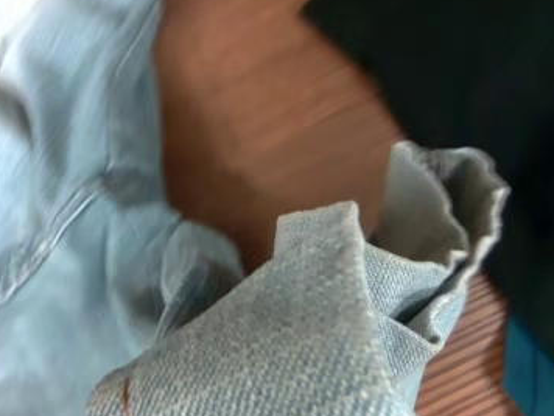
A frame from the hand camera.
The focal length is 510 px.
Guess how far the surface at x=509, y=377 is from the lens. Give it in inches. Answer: 12.3 inches.
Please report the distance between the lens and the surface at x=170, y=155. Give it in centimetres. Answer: 32.7 centimetres.
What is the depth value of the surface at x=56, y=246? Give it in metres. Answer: 0.312 metres.
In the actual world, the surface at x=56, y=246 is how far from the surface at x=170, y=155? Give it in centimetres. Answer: 9.0 centimetres.
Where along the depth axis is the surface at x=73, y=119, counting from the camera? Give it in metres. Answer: 0.308 metres.
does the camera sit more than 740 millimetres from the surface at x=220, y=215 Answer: No.
